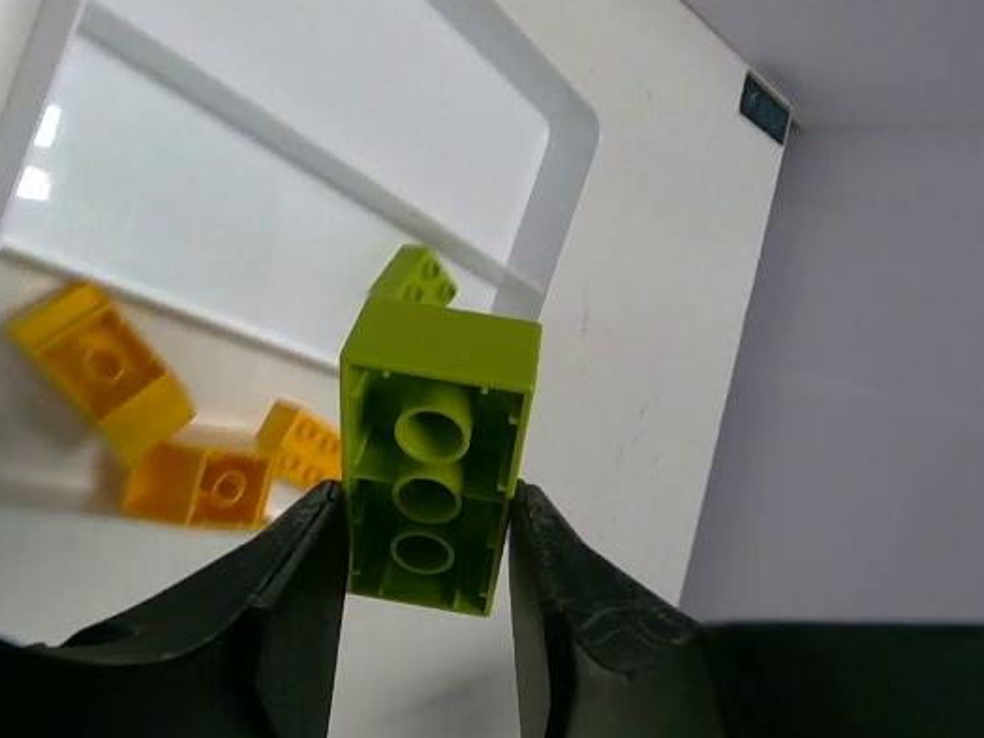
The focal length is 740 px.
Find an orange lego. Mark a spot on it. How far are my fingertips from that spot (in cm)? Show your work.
Where the fingertips would meet: pixel (428, 499), depth: about 14.9 cm
Orange lego: pixel (76, 335), depth: about 24.7 cm
Ahead = object depth - fingertip depth = 24.7 - 14.9 = 9.8 cm
Right of the fingertips: about -12.2 cm
Down from the fingertips: about -4.4 cm
Straight-line distance = sqrt(ahead^2 + right^2 + down^2) = sqrt(9.8^2 + (-12.2)^2 + (-4.4)^2) = 16.3 cm
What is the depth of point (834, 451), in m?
0.721
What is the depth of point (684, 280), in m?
0.605
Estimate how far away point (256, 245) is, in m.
0.315
